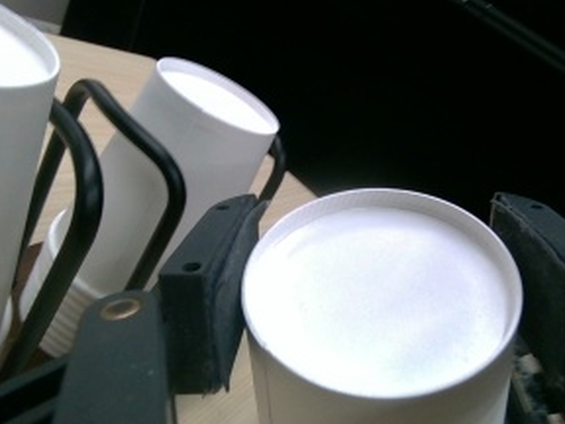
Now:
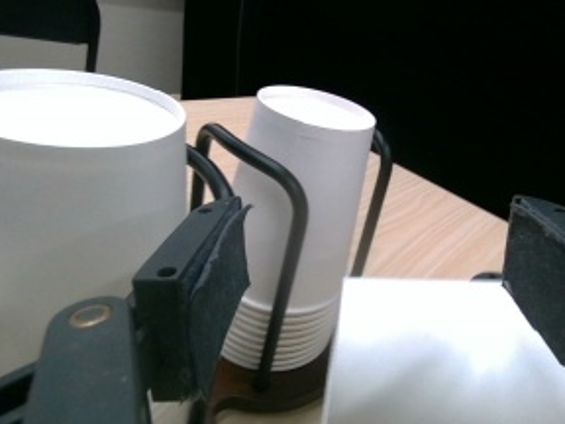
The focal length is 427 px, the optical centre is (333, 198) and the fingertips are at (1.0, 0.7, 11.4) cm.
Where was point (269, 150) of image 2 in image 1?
[155, 129]
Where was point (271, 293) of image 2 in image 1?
[119, 281]
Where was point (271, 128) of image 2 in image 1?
[164, 106]
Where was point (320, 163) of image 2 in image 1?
[210, 157]
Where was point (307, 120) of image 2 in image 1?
[207, 109]
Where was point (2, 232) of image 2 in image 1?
out of view
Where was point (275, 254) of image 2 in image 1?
[135, 241]
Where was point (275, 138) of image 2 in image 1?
[166, 118]
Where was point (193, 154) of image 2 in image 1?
[59, 111]
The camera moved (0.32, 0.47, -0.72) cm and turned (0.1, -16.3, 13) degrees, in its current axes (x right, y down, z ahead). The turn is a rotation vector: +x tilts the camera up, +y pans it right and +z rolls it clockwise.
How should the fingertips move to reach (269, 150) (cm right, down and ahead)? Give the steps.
In image 1: (155, 129)
Lens distortion: small
Corrected for the turn = (155, 129) rotated by (-0.1, 16.3, -13) degrees = (275, 160)
Parallax in y = 160 − 150 = 10 px
Pixels from centre = 160 − 198 = -38 px
Depth = (focal length × move down − pixels from centre × move ahead) / parallax = (427 × 0.47 − (-38) × (-0.72)) / 10 = (200.69 − 27.36) / 10 = 173.33 / 10 = 17.3 cm
Right of the camera = (x − centre x) × depth / focal length = (269 − 333) × 17.3 / 427 = -2.6 cm
Down from the camera = (y − centre y) × depth / focal length = (150 − 198) × 17.3 / 427 = -1.9 cm
From the fingertips = (right, down, depth) − fingertips = (-2.6, -1.9, 17.3) − (1.0, 0.7, 11.4) = (-3.6, -2.6, 5.9) cm
Would the fingertips close on that exact spot? no
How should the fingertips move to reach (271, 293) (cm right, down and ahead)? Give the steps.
In image 1: (119, 281)
Lens distortion: small, but there's too little parallax to triangulate reliably
Depth by eye ≈ 19.7 cm
Right of the camera = (x − centre x) × depth / focal length = (271 − 333) × 19.7 / 427 = -2.9 cm
Down from the camera = (y − centre y) × depth / focal length = (293 − 198) × 19.7 / 427 = 4.4 cm
From the fingertips = (right, down, depth) − fingertips = (-2.9, 4.4, 19.7) − (1.0, 0.7, 11.4) = (-3.9, 3.7, 8.3) cm
Would the fingertips close on that exact spot? no
